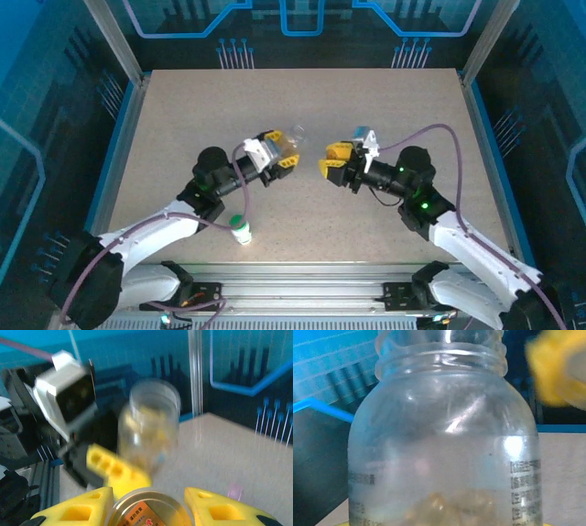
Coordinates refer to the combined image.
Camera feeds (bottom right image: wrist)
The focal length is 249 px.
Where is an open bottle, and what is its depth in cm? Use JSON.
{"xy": [445, 468], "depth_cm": 4.9}
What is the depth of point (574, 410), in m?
0.662
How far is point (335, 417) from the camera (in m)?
0.609
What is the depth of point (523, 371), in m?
0.679
